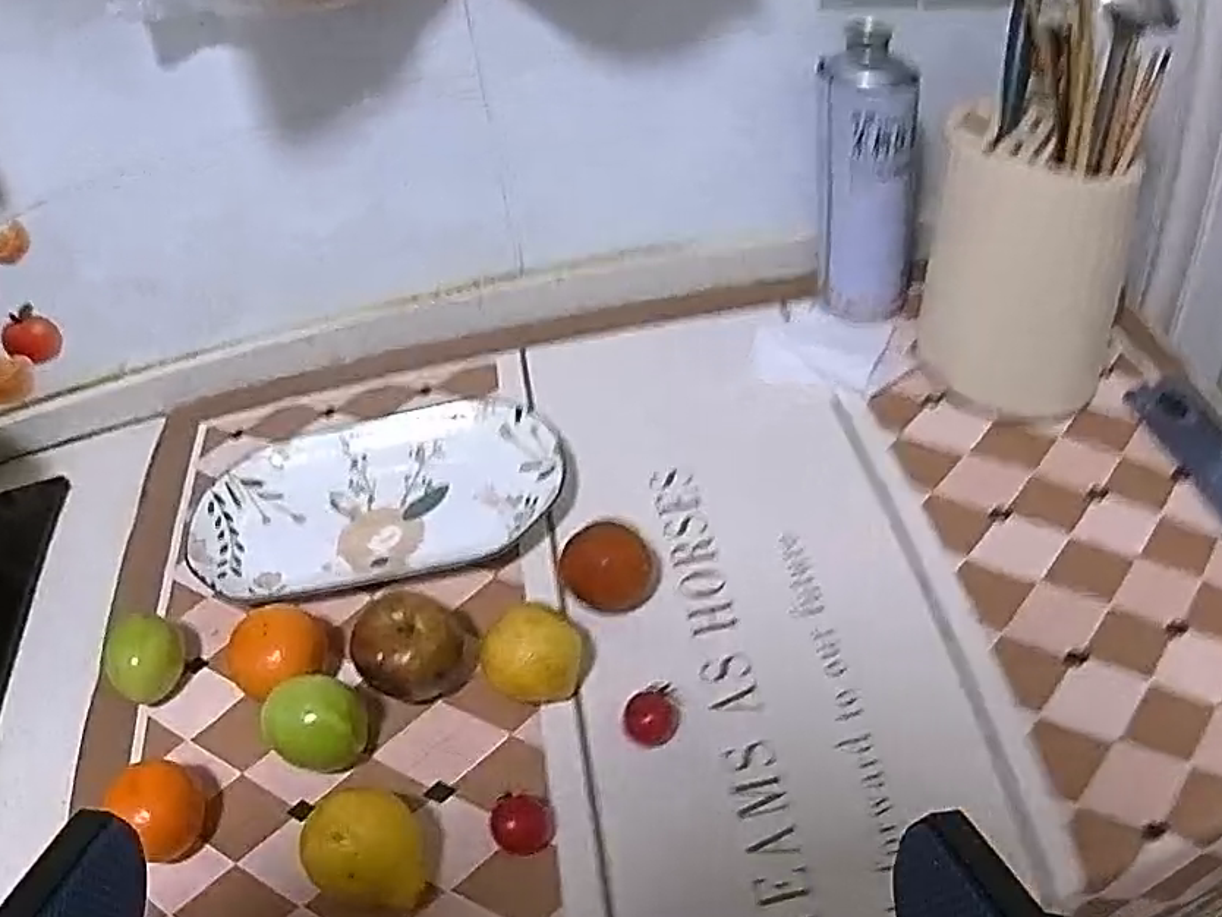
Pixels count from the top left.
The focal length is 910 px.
If a box is put right beside the metal bottle located at (871,180) on its left-hand side in the picture, is it horizontally closer to the red-orange fruit located at (610,564) than the metal bottle located at (871,180) is?
yes

If the image were mirrored left-to-right, which side would the brown pear be on relative to the metal bottle located at (871,180), left or right?
right

For someone facing the lens head-on, which arm, right or left, would have to reach across their body to touch the brown pear?
left

